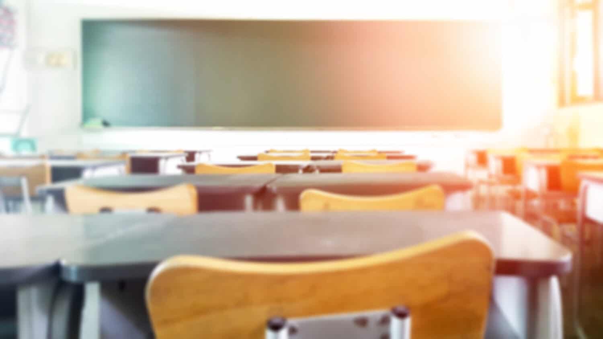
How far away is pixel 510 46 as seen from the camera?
94.0 inches

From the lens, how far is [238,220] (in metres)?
0.75

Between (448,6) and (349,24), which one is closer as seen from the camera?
(349,24)

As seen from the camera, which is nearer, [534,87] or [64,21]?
[64,21]

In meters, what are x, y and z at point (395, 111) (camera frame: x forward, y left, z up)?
(2.06, -0.47, 0.29)

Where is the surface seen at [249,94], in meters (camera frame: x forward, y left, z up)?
(1.99, 0.25, 0.36)

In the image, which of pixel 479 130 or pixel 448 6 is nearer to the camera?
pixel 479 130

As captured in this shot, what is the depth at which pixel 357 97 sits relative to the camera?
2.25 metres

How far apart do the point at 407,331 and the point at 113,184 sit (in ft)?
3.29

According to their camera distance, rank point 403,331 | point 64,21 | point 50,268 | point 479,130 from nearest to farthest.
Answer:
point 403,331
point 50,268
point 64,21
point 479,130

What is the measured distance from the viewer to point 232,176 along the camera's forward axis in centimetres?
120

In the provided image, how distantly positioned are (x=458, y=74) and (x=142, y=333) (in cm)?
222

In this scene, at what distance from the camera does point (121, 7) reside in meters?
2.40

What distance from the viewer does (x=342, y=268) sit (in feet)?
1.22

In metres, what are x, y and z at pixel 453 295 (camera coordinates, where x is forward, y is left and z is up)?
(0.41, -0.15, -0.13)

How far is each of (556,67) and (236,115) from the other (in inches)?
103

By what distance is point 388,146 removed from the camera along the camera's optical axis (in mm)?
1105

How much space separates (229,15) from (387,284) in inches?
148

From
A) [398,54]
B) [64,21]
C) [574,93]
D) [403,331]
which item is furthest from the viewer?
[574,93]

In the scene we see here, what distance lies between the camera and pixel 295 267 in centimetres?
37

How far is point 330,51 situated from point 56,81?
56.4 inches

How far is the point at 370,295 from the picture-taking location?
0.39 meters

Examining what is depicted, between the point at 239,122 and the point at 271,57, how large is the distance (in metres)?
1.43
